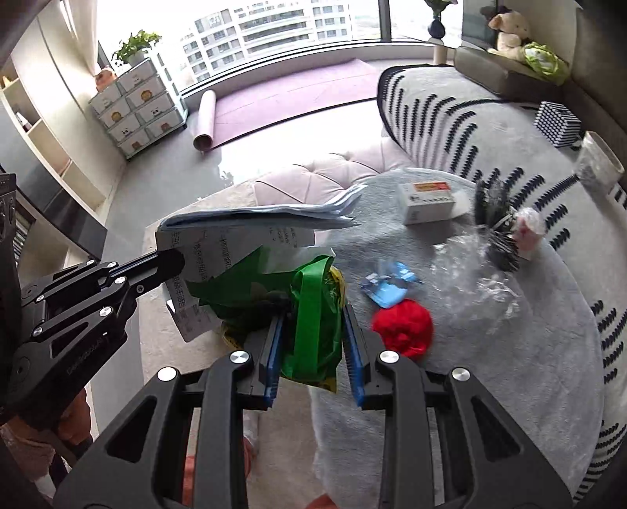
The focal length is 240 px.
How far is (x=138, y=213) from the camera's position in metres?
1.198

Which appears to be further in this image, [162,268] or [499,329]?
[499,329]

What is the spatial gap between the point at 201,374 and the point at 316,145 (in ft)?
4.081

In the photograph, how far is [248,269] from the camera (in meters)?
0.112

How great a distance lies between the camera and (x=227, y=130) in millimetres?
1411

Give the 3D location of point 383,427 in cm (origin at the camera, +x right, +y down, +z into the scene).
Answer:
(8.9, 22.3, 23.7)

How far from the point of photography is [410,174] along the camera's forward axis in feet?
1.405

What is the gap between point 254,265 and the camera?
0.112 m

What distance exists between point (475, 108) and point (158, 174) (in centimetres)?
178.5

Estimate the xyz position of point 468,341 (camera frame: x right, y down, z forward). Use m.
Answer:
(0.215, 0.124, 0.267)

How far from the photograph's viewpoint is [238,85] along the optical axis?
1770 mm

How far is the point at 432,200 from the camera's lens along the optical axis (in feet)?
1.105

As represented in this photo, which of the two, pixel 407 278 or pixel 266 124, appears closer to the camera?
pixel 407 278

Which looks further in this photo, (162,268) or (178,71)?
(178,71)

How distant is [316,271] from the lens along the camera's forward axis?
0.097 meters

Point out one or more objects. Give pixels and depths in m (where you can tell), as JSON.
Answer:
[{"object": "grey-covered desk", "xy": [510, 352]}, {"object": "red-orange label", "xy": [432, 187], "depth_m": 0.348}, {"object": "red wad", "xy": [404, 327], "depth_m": 0.246}, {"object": "blue wrapper", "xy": [386, 286], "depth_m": 0.301}, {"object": "crumpled green plastic bag", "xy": [314, 313], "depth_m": 0.091}]

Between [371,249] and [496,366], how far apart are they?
26.7 cm

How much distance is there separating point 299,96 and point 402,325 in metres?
1.760
